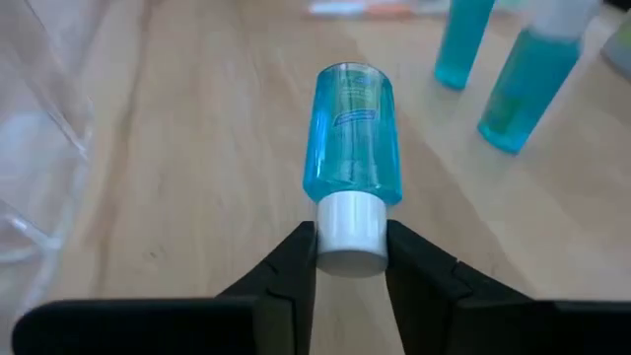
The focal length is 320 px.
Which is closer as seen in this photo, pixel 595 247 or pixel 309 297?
pixel 309 297

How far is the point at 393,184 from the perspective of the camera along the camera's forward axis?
0.334 feet

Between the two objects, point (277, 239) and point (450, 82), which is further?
point (450, 82)

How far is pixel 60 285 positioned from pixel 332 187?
0.439 ft

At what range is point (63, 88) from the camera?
0.244m

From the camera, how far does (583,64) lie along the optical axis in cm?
26.5

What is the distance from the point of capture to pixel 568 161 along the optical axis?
7.54 inches

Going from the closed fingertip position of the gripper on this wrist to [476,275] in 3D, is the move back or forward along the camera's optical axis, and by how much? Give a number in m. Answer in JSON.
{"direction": "back", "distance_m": 0.043}

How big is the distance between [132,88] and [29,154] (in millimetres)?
81

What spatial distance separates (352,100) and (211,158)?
112mm

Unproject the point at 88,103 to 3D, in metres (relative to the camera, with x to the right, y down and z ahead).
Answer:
(-0.168, -0.056, 0.231)

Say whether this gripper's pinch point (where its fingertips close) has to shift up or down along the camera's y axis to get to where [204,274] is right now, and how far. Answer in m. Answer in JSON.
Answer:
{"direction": "down", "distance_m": 0.025}

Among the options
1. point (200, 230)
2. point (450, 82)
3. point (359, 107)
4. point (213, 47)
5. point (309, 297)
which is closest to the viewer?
point (309, 297)

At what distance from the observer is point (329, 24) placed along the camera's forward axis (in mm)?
316

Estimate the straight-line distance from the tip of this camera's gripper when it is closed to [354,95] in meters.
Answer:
0.050

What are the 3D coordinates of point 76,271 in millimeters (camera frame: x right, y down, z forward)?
(-111, 43, 144)

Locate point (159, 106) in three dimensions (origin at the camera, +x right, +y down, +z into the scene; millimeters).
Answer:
(-114, -53, 228)

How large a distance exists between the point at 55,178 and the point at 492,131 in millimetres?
265

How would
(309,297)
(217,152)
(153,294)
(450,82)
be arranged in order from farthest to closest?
(450,82) → (217,152) → (153,294) → (309,297)

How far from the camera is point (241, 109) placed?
0.225 metres

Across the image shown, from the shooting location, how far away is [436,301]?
6.4cm

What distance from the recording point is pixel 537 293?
0.454 ft

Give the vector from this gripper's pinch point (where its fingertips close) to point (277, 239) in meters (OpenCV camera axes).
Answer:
(-0.030, 0.011, 0.047)

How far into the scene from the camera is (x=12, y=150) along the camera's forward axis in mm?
199

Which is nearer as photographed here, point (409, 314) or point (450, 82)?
point (409, 314)

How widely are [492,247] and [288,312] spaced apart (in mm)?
135
